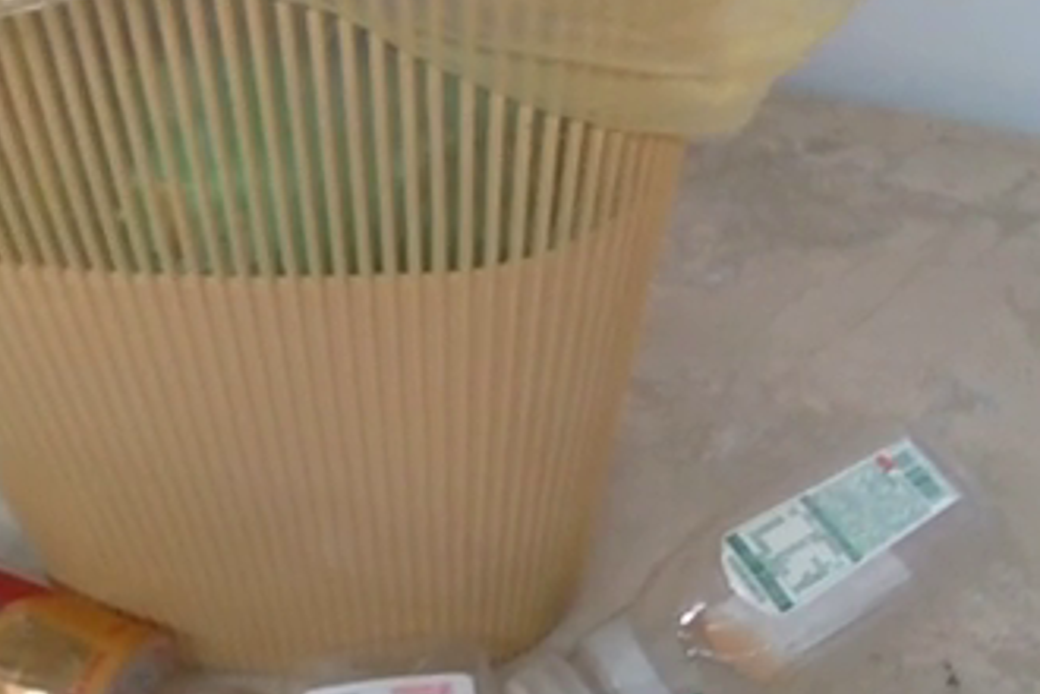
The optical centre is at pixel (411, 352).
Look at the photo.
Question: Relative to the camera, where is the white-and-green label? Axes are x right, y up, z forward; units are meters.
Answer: 0.116, -0.063, 0.383

